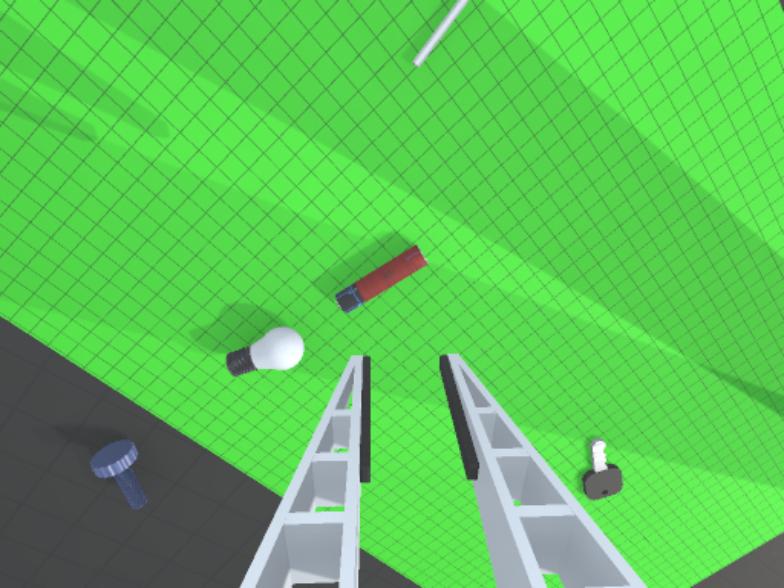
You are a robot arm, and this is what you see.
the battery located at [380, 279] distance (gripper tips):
6.6 cm.
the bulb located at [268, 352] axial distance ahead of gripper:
5.3 cm.
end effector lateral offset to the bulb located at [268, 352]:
5.6 cm to the left.
